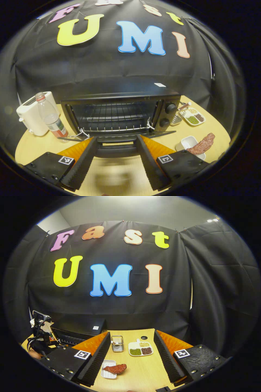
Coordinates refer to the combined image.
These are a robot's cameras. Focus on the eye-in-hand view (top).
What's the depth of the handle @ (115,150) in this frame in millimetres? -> 122 millimetres
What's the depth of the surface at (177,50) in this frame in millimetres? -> 547 millimetres
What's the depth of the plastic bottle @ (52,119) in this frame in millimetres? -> 175 millimetres
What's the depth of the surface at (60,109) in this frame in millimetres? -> 426 millimetres
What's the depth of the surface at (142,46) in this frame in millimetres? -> 486 millimetres
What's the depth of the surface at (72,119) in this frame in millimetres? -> 208 millimetres
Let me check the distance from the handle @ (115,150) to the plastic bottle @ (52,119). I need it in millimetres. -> 221 millimetres
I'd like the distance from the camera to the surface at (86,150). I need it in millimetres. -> 81 millimetres
